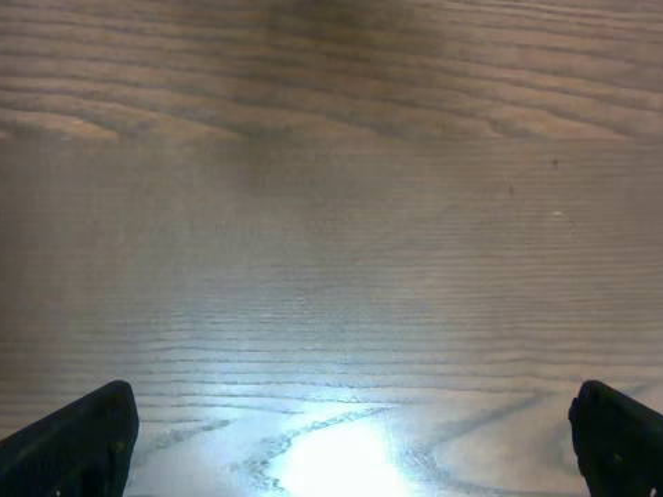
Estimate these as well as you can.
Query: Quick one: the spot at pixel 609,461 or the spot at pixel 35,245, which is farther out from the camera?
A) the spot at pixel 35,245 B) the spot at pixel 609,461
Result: A) the spot at pixel 35,245
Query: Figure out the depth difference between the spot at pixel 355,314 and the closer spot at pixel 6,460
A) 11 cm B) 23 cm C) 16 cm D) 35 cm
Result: B) 23 cm
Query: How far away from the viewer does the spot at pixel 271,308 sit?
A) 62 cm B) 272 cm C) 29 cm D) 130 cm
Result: C) 29 cm
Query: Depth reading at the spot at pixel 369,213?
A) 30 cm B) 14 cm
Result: A) 30 cm
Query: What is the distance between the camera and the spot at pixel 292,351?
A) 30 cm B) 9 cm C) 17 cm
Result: A) 30 cm
